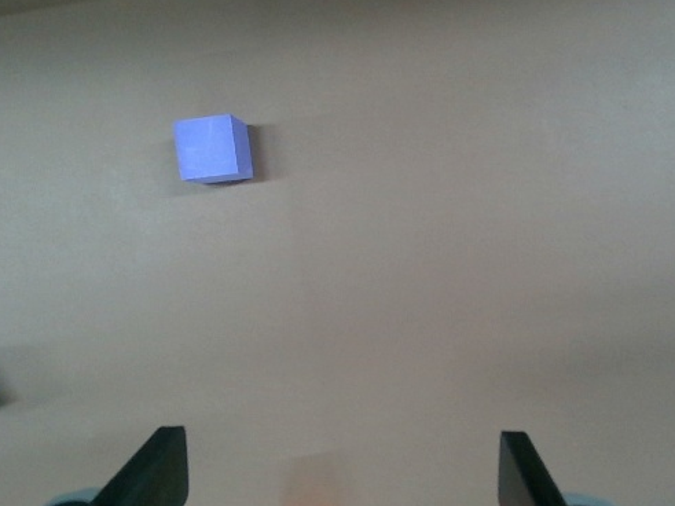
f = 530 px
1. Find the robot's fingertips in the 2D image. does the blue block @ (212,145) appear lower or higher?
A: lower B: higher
B
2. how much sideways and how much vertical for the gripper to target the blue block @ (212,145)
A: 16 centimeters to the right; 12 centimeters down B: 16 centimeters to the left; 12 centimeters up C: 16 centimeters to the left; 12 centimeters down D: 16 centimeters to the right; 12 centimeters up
B
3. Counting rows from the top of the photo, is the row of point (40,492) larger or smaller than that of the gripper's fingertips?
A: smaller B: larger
B
